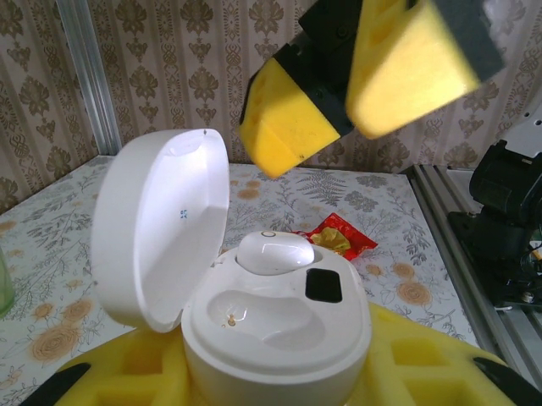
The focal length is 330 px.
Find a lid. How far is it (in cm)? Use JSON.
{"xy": [158, 223], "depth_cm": 7.1}
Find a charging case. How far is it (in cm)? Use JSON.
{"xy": [283, 338], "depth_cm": 6.2}
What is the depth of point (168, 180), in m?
0.071
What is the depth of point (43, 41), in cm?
62.8
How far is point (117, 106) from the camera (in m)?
0.777
